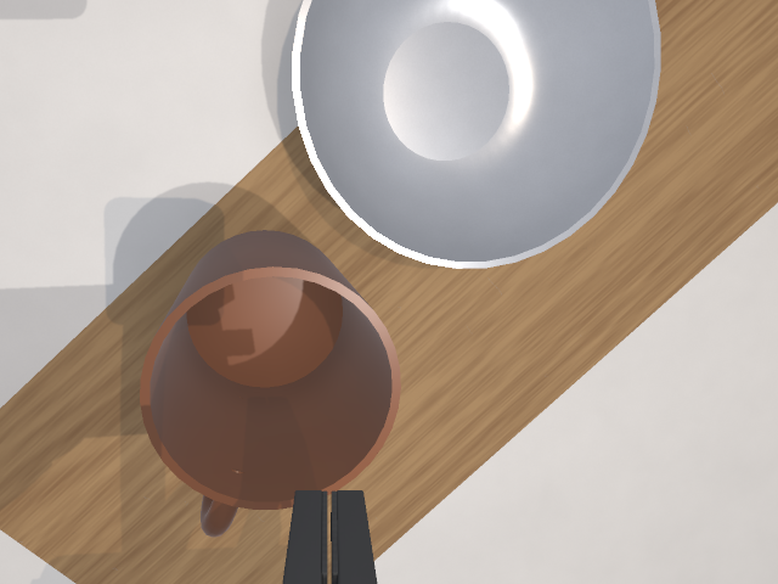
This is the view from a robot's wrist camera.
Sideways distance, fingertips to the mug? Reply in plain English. 3.1 cm left.
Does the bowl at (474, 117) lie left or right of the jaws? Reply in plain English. For the bowl, it's right.
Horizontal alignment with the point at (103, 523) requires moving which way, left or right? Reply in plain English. Pretty sure it's left.
